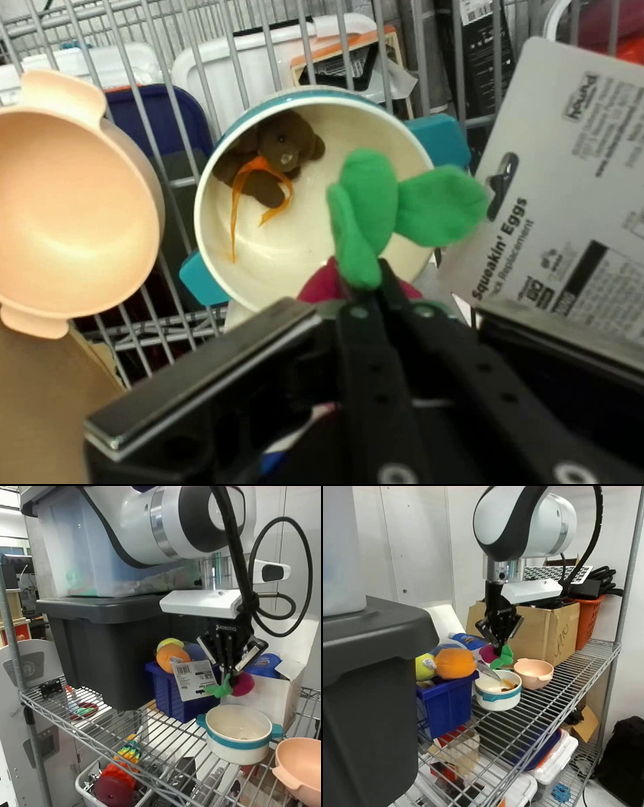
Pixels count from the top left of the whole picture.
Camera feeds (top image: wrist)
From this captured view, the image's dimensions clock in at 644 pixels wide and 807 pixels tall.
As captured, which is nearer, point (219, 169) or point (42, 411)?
point (219, 169)

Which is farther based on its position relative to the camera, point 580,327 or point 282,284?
point 282,284

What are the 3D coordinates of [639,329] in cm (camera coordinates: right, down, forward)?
(9.8, 2.7, 16.1)

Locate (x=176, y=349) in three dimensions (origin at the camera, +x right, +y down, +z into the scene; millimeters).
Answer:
(-110, 81, 363)

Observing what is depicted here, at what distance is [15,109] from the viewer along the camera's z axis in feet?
0.723

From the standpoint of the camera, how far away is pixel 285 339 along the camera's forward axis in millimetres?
114

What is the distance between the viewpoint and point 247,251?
29.5 centimetres

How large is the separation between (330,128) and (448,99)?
59.3 cm

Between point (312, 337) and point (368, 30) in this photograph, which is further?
point (368, 30)

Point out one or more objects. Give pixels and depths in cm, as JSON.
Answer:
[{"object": "brown bear toy", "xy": [282, 144], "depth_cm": 25.9}]

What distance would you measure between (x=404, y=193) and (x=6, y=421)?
0.261m

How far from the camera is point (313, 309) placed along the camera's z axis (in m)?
0.127

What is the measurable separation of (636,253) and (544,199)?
31 mm

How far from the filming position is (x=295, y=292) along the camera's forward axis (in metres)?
0.294

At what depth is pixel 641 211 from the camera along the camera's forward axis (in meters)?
0.153

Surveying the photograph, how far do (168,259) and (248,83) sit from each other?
400 millimetres

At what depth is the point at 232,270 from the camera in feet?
0.904

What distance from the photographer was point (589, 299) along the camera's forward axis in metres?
0.171
